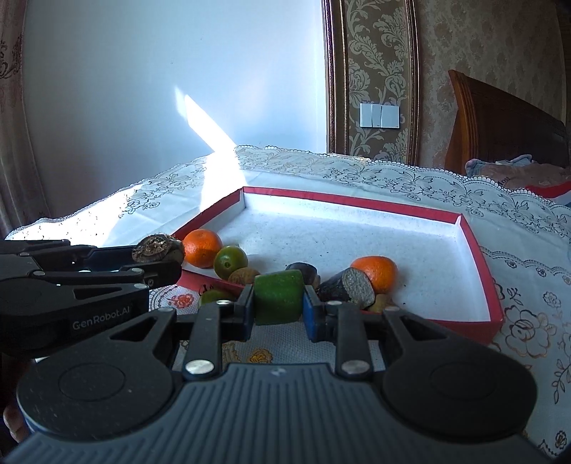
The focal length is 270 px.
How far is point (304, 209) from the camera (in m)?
0.364
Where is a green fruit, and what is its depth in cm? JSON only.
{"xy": [231, 258], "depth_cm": 24.1}
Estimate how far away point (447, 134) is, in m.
1.015
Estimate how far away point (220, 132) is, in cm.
89.9
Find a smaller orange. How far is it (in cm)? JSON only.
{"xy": [203, 243], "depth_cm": 26.0}
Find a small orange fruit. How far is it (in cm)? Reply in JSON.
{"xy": [379, 270], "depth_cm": 19.9}
